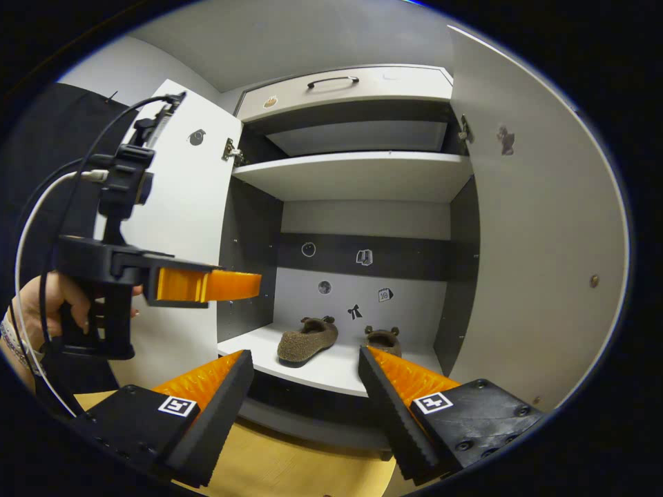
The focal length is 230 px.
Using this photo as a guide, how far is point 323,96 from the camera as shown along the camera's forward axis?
37.9 centimetres

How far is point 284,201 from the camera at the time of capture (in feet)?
2.223

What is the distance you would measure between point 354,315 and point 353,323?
0.085ft

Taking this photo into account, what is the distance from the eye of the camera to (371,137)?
52.6 cm

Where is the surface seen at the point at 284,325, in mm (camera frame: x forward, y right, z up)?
(633, -140, -272)

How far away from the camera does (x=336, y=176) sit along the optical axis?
454 mm

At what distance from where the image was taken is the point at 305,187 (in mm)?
541

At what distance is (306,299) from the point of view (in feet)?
2.053

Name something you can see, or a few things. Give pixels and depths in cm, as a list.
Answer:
- shoe cabinet (357, 176): 44.7 cm

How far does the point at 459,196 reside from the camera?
1.437ft

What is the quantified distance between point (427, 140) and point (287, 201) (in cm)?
48.2

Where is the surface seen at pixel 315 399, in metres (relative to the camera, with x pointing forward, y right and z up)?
(0.466, -0.028, -0.468)

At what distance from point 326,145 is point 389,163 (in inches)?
12.42

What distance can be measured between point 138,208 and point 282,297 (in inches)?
19.88

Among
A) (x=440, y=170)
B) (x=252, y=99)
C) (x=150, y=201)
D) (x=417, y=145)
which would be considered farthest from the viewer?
(x=417, y=145)

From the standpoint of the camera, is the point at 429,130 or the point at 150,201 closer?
the point at 150,201

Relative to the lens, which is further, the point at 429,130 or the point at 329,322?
the point at 329,322

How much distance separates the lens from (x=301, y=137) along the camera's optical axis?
556 mm
